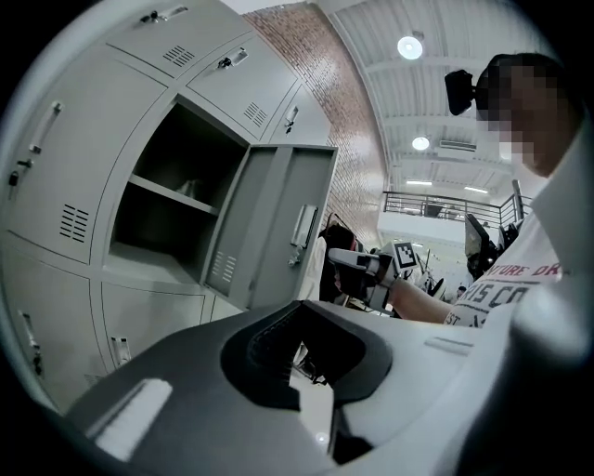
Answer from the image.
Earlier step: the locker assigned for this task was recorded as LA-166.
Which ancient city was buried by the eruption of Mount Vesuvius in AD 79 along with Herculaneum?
Pompeii
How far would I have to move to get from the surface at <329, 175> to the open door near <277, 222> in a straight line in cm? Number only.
15.3
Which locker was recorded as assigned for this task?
The assigned locker was recorded as LA-166.
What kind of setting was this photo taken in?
An indoor room with metal lockers
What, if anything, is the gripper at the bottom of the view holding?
It doesn't appear to be holding anything.
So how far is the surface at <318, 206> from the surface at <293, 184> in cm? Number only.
8.4
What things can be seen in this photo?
There are grey metal lockers, a brick wall, ceiling lights, a railing, a person in a printed white shirt, and part of a gripper.
